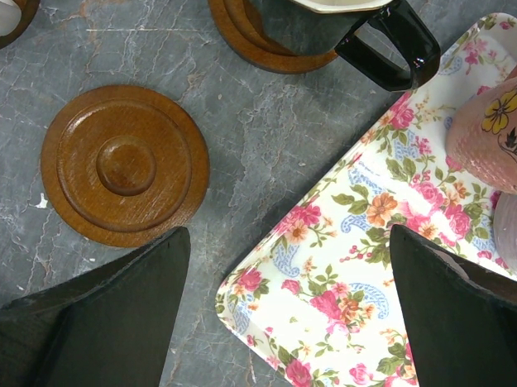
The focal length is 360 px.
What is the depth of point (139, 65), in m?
0.243
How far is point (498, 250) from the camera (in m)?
0.273
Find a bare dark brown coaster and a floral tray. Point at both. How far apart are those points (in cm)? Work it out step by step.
Bare dark brown coaster: pixel (125, 155), depth ≈ 24.3 cm
Floral tray: pixel (308, 300), depth ≈ 26.8 cm
Offset across the image ≈ 16.5 cm
Depth offset = 26.8 − 24.3 = 2.5 cm
Total distance = √(offset across the image² + depth offset²) = √(16.5² + 2.5²) = 16.7 cm
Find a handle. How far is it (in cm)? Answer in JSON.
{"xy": [395, 19], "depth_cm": 14.8}
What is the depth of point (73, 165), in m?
0.237
